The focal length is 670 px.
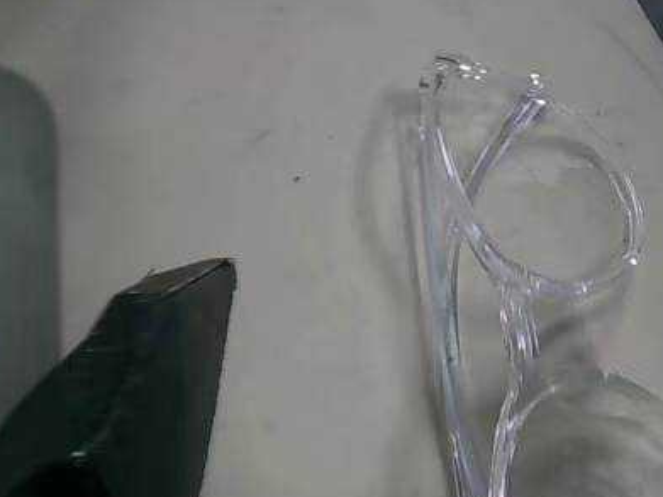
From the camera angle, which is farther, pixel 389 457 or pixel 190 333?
pixel 389 457

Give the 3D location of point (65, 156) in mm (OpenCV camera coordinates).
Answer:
(-58, -20, 151)

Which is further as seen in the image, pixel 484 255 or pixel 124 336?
pixel 484 255

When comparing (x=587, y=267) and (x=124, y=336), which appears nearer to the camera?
(x=124, y=336)

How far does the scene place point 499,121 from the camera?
14.4 centimetres

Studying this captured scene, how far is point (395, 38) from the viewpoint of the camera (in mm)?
156

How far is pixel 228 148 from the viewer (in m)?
0.149

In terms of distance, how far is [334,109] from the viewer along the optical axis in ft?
0.492

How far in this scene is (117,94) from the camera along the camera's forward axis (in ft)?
0.514

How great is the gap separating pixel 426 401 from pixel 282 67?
0.083 meters

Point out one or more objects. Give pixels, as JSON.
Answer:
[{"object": "glasses", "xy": [526, 299]}]

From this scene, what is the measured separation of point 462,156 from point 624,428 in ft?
0.203

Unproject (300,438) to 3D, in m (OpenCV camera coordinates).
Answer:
(-0.005, 0.034, 0.123)

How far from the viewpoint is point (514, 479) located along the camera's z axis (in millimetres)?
116

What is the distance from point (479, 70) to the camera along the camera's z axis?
149 millimetres

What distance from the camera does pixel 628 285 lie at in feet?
0.416

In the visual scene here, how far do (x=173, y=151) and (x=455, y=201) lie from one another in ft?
0.205

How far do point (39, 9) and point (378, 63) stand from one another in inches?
3.39
